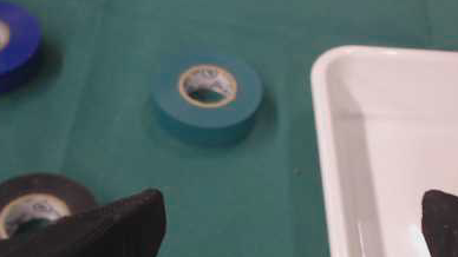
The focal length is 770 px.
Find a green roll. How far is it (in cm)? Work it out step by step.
Pixel: (205, 93)
Edge pixels: (152, 85), (255, 111)
Apparent size = sqrt((255 - 152)^2 + (111 - 85)^2) = 106 px
Actual size: about 6.5 cm
Distance from the camera = focal length * actual size / apparent size = 770 * 6.5 / 106 = 47.2 cm
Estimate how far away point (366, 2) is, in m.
0.580
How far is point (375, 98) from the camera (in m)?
0.502
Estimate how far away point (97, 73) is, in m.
0.492
